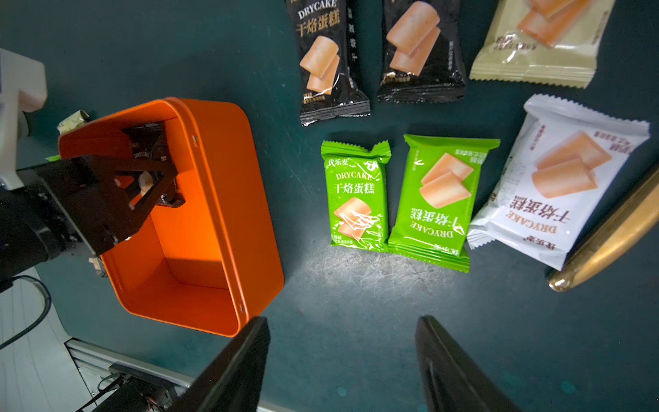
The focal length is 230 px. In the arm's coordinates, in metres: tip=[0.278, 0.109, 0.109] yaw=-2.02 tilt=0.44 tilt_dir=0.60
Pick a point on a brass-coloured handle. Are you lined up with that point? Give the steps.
Brass-coloured handle: at (606, 232)
Going straight down, the gripper lands at: (385, 246)
Error right in the picture ≈ 0.123 m
Error up in the picture ≈ 0.025 m
Picture right, in the arm's axes = (cos(yaw), sin(yaw)) = (cos(-2.02), sin(-2.02)) = (-0.434, -0.901)
Picture up, in the arm's axes = (-sin(yaw), cos(yaw)) = (0.901, -0.434)
Move = error right × picture right + error up × picture up = 0.123 × (-0.434, -0.901) + 0.025 × (0.901, -0.434) = (-0.031, -0.122) m
New position = tip + move = (0.278, 0.109) + (-0.031, -0.122) = (0.247, -0.013) m
Length of the move = √((-0.031)² + (-0.122)²) = 0.126 m
Lined up (within 0.02 m)? 0.126 ≥ 0.02, so no
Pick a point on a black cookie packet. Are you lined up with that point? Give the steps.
Black cookie packet: at (144, 148)
Going straight down, the gripper lands at: (385, 246)
Error right in the picture ≈ -0.252 m
Error up in the picture ≈ 0.064 m
Picture right, in the arm's axes = (cos(yaw), sin(yaw)) = (cos(-2.02), sin(-2.02)) = (-0.434, -0.901)
Picture up, in the arm's axes = (-sin(yaw), cos(yaw)) = (0.901, -0.434)
Move = error right × picture right + error up × picture up = -0.252 × (-0.434, -0.901) + 0.064 × (0.901, -0.434) = (0.167, 0.199) m
New position = tip + move = (0.278, 0.109) + (0.167, 0.199) = (0.445, 0.308) m
Length of the move = √(0.167² + 0.199²) = 0.260 m
Lined up (within 0.02 m)? 0.260 ≥ 0.02, so no
